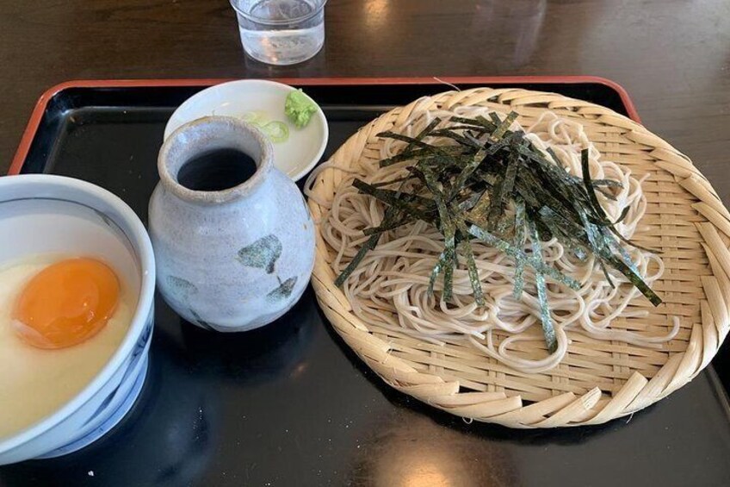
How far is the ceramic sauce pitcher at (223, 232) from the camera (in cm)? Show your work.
Edges: (227, 116), (227, 332)
Real span ≈ 9.6 cm
Apparent span = 332 - 116 = 216 px
Focal length ≈ 550 px
Depth = focal length · real span / apparent span = 550 · 9.6 / 216 = 24.4 cm
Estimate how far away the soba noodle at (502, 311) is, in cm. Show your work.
Edges: (309, 198), (645, 198)
Real span ≈ 18.6 cm
Apparent span = 645 - 309 = 336 px
Depth = focal length · real span / apparent span = 550 · 18.6 / 336 = 30.4 cm
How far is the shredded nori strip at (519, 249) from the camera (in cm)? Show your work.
Edges: (519, 201), (520, 297)
Real span ≈ 5.1 cm
Apparent span = √((520 - 519)² + (297 - 201)²) = 96 px
Depth = focal length · real span / apparent span = 550 · 5.1 / 96 = 29.2 cm
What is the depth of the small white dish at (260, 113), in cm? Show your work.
Edges: (176, 108), (324, 152)
Real span ≈ 10.7 cm
Apparent span = √((324 - 176)² + (152 - 108)²) = 154 px
Depth = focal length · real span / apparent span = 550 · 10.7 / 154 = 38.2 cm
